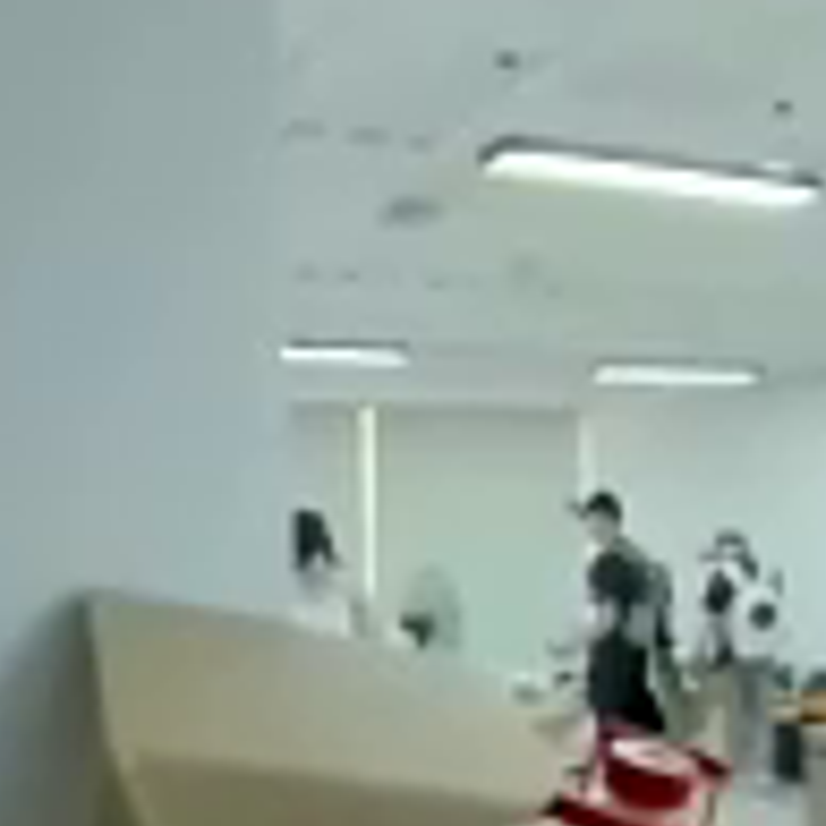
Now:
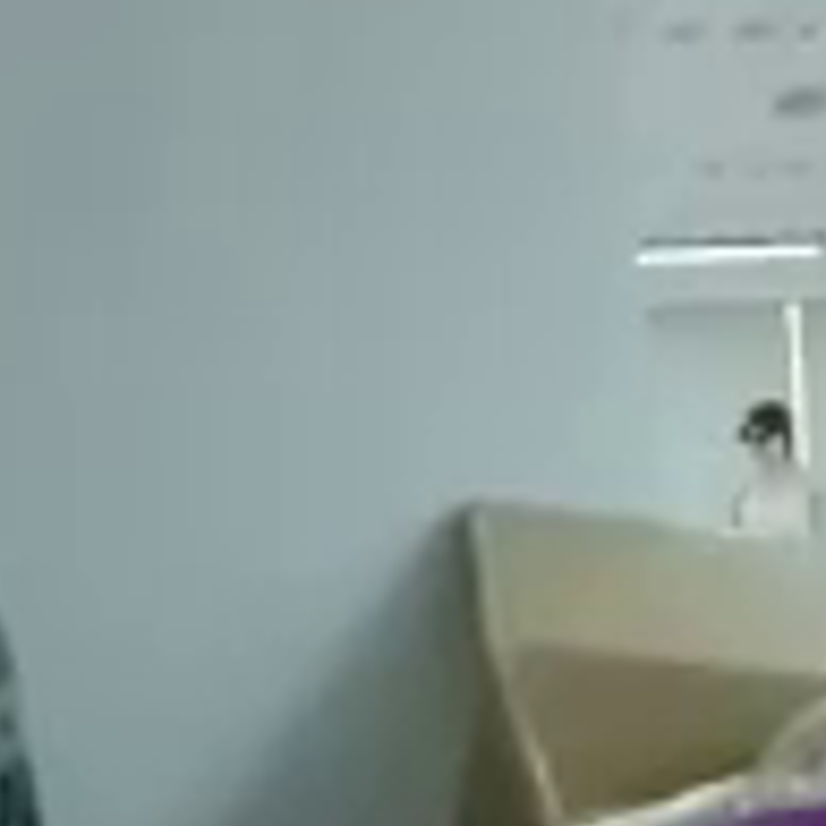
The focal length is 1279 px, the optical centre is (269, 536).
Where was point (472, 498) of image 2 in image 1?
[88, 586]
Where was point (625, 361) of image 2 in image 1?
[266, 462]
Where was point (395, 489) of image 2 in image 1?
[2, 576]
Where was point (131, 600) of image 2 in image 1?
out of view
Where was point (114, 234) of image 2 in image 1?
out of view
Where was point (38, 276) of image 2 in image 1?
out of view
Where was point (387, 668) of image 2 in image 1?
out of view
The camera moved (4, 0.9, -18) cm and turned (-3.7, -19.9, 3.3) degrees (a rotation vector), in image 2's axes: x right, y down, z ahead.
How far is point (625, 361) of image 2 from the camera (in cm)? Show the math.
Same point in image 1: (266, 462)
Lens distortion: too large to triangulate
Depth ≈ 156.8 cm
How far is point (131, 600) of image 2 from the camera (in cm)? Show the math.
Same point in image 1: out of view, so can't triangulate
Depth ≈ 152.7 cm
